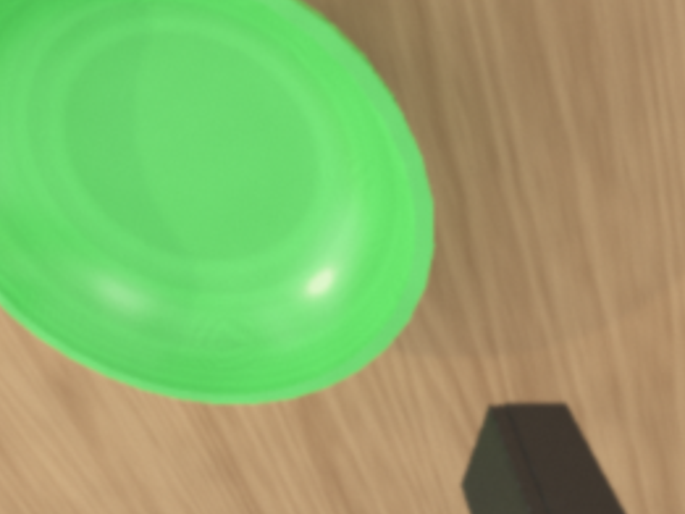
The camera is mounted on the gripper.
Question: Estimate the distance between the camera and pixel column 30, row 121.
Answer: about 17.2 cm

Question: Which is the far one, pixel column 641, row 413 or pixel column 9, row 51?
Answer: pixel column 641, row 413

Question: What distance is the bowl @ column 171, row 171 from the camera at?
Answer: about 17.7 cm

Question: What's the range from the camera to pixel column 229, row 182?
Answer: about 17.6 cm

Question: Not the pixel distance, the real one: how far is pixel column 641, row 413 from the bowl @ column 171, row 171?
Answer: about 11.2 cm

Question: Quick check: how far is pixel column 229, row 182 from pixel column 602, row 169?
Answer: about 6.8 cm

